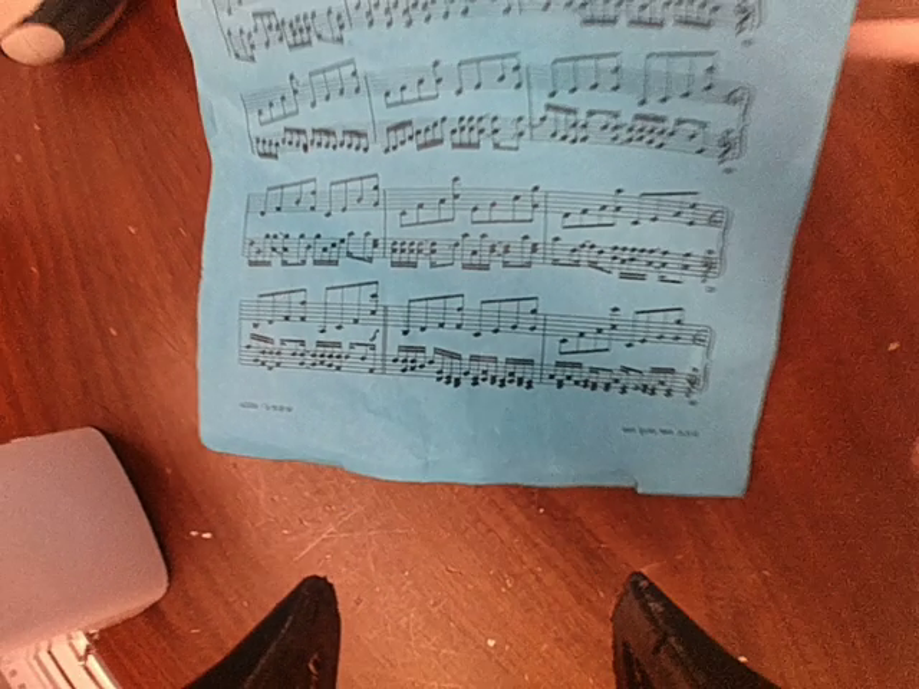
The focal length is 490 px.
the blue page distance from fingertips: 12.3 cm
